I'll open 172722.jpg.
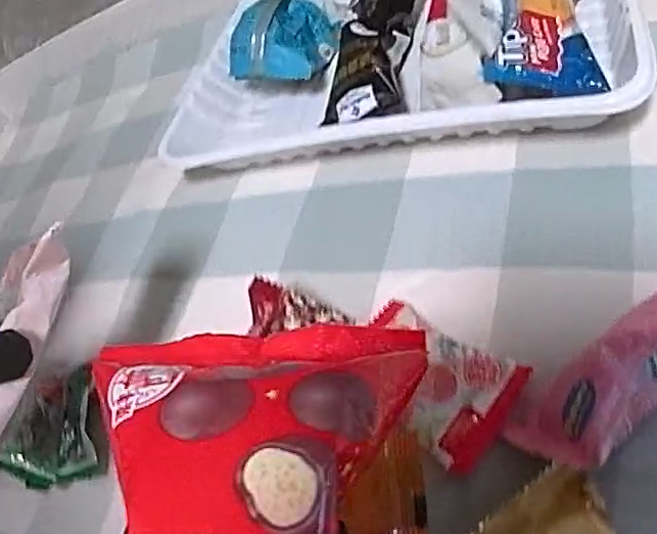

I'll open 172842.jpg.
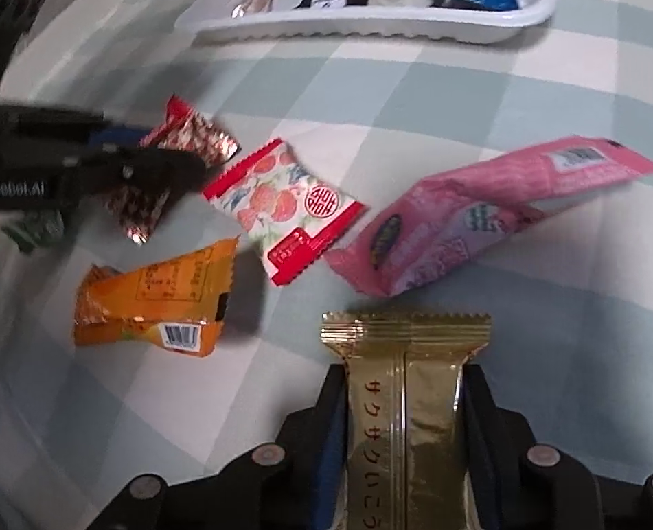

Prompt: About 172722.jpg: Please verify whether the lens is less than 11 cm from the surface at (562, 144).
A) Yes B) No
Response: B

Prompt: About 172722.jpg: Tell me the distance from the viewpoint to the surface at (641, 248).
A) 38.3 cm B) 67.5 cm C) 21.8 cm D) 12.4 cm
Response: C

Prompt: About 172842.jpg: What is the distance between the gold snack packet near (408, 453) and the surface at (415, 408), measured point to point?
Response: 1.2 cm

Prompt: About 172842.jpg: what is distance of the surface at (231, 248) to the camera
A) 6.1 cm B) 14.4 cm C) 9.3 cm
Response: B

